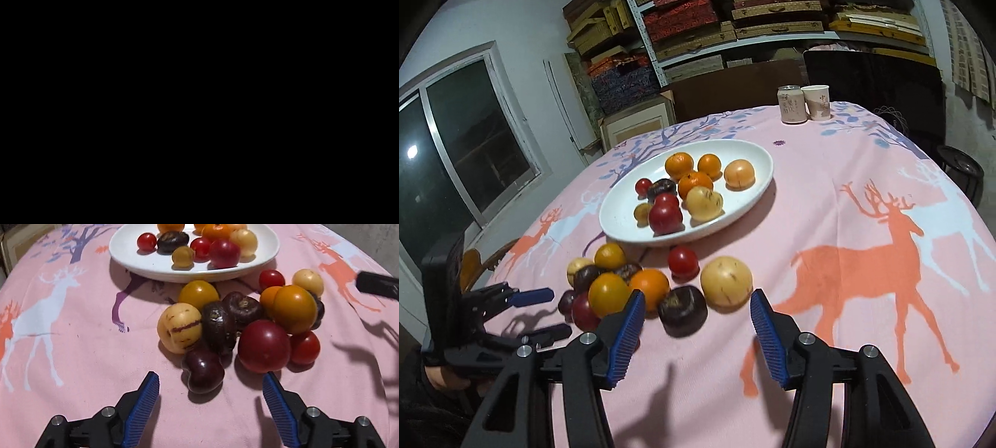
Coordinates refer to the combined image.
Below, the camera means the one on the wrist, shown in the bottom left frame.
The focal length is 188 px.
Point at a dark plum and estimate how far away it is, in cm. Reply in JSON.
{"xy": [203, 373], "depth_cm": 12.1}
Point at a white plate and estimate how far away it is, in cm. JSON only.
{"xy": [262, 231], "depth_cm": 28.4}
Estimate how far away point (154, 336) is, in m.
0.168
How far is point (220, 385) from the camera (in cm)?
13.9
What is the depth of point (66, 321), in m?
0.171
